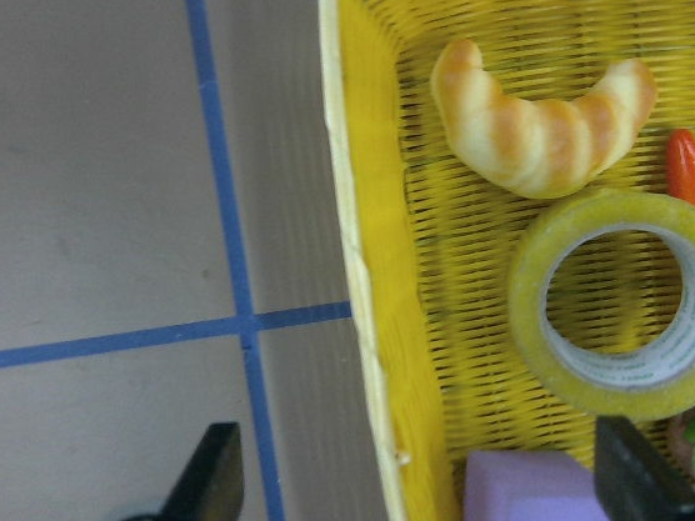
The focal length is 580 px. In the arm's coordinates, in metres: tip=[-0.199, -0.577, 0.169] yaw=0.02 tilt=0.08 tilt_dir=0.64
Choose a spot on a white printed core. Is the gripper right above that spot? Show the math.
White printed core: pixel (648, 366)
Going straight down, the gripper lands at: (382, 332)
Error right in the picture ≈ 0.136 m
Error up in the picture ≈ -0.027 m
Picture right, in the arm's axes = (cos(yaw), sin(yaw)) = (cos(0.02), sin(0.02)) = (1.000, 0.020)
Picture up, in the arm's axes = (-sin(yaw), cos(yaw)) = (-0.020, 1.000)
Move = error right × picture right + error up × picture up = 0.136 × (1.000, 0.020) + (-0.027) × (-0.020, 1.000) = (0.137, -0.024) m
New position = tip + move = (-0.199, -0.577) + (0.137, -0.024) = (-0.062, -0.601) m
Distance to move = √(0.137² + (-0.024)²) = 0.139 m
Lined up (within 0.02 m)? 0.139 ≥ 0.02, so no
